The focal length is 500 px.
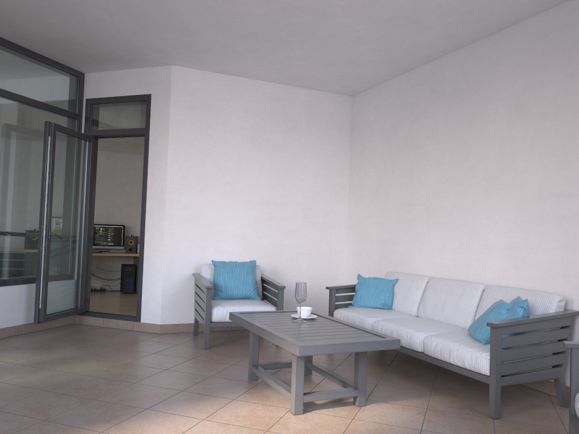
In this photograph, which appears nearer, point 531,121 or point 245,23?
point 531,121

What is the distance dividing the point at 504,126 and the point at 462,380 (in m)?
2.10

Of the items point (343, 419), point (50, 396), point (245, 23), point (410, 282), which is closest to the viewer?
point (343, 419)

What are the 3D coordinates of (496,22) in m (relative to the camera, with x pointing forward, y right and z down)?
(4.11, 1.69, -1.59)

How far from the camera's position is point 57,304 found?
5.26 metres

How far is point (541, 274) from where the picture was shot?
3787 mm

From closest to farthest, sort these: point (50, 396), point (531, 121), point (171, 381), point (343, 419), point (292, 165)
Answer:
1. point (343, 419)
2. point (50, 396)
3. point (171, 381)
4. point (531, 121)
5. point (292, 165)

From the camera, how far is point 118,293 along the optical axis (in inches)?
371

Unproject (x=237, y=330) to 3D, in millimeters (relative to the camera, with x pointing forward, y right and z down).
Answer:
(5697, -594, 1288)

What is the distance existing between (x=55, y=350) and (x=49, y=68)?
2.98 metres

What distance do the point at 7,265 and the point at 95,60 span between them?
7.59ft

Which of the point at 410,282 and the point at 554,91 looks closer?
the point at 554,91

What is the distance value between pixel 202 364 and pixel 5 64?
11.4 ft

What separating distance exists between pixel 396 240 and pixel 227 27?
9.05ft

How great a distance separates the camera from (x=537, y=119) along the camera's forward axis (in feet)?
12.8

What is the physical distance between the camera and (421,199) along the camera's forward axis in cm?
509

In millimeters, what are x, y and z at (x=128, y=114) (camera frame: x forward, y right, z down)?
(5647, -1818, -1149)

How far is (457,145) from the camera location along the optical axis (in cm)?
466

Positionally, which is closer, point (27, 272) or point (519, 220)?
point (519, 220)

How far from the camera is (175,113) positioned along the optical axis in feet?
17.9

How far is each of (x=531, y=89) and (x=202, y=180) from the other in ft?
11.0

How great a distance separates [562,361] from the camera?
133 inches

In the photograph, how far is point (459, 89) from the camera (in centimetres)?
467
